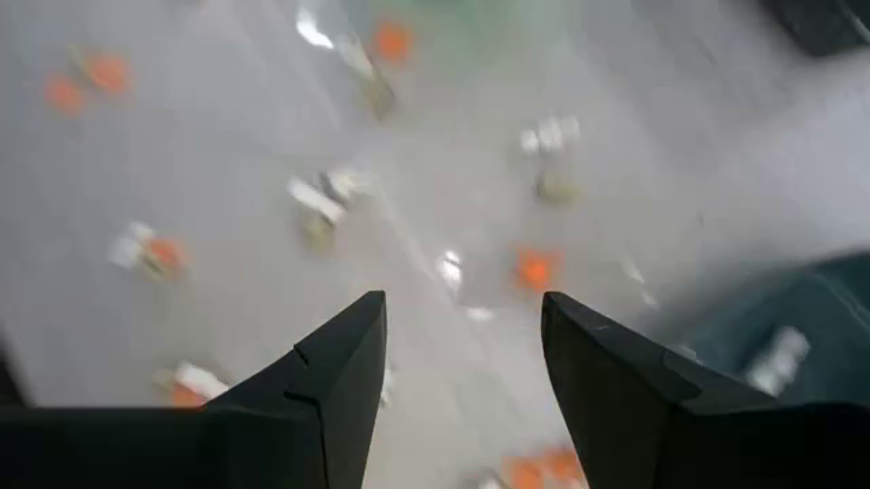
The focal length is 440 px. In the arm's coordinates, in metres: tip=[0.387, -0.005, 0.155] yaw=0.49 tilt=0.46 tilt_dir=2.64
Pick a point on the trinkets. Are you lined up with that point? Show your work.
Trinkets: pixel (536, 269)
Going straight down, the gripper lands at: (520, 280)
Gap right in the picture ≈ 0.009 m
Gap up in the picture ≈ 0.006 m
Picture right, in the arm's axes = (cos(yaw), sin(yaw)) = (cos(0.49), sin(0.49)) = (0.882, 0.471)
Picture up, in the arm's axes = (-sin(yaw), cos(yaw)) = (-0.471, 0.882)
Move = gap right × picture right + gap up × picture up = 0.009 × (0.882, 0.471) + 0.006 × (-0.471, 0.882) = (0.005, 0.010) m
Goal = tip + move = (0.387, -0.005) + (0.005, 0.010) = (0.392, 0.005) m
Length of the move = √(0.005² + 0.010²) = 0.011 m
Lined up (within 0.02 m)? 0.011 < 0.02, so yes
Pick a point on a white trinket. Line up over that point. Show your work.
White trinket: pixel (778, 356)
Going straight down, the gripper lands at: (520, 280)
Gap right in the picture ≈ 0.131 m
Gap up in the picture ≈ -0.036 m
Picture right, in the arm's axes = (cos(yaw), sin(yaw)) = (cos(0.49), sin(0.49)) = (0.882, 0.471)
Picture up, in the arm's axes = (-sin(yaw), cos(yaw)) = (-0.471, 0.882)
Move = gap right × picture right + gap up × picture up = 0.131 × (0.882, 0.471) + (-0.036) × (-0.471, 0.882) = (0.132, 0.030) m
Goal = tip + move = (0.387, -0.005) + (0.132, 0.030) = (0.519, 0.025) m
Length of the move = √(0.132² + 0.030²) = 0.135 m
Lined up before the move (within 0.02 m)? 0.135 ≥ 0.02, so no
